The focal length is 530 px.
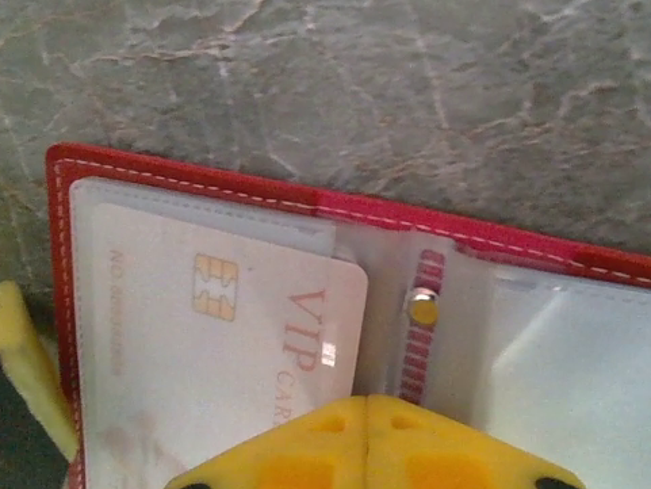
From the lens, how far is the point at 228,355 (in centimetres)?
10.6

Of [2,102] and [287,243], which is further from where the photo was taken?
[2,102]

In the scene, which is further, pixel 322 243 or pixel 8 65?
pixel 8 65

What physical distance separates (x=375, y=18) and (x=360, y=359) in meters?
0.058

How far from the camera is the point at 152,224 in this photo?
106 millimetres

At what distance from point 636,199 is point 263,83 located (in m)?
0.063

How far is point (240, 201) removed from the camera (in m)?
0.099

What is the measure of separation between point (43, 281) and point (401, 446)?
0.318ft

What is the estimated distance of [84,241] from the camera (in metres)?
0.114

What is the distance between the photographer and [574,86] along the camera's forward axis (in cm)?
7.3

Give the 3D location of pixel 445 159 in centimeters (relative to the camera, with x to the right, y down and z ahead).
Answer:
(1.9, -1.4, 8.3)

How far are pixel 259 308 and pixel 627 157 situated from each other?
0.220 feet

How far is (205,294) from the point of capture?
4.11 inches

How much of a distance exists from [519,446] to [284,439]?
1.61 inches

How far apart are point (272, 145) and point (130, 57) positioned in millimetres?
34

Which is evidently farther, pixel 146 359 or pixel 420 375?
pixel 146 359

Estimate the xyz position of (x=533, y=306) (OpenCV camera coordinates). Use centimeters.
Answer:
(3.3, 1.0, 8.1)

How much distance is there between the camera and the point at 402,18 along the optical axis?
0.080 m

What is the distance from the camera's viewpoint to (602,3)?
6.8 centimetres

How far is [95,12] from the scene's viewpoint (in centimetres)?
10.2

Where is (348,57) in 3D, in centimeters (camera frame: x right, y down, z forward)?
(0.4, -3.0, 8.5)
